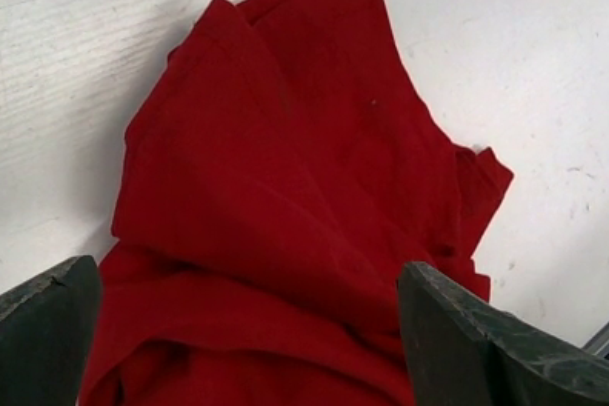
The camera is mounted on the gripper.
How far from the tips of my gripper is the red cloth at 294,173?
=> 13.8 cm.
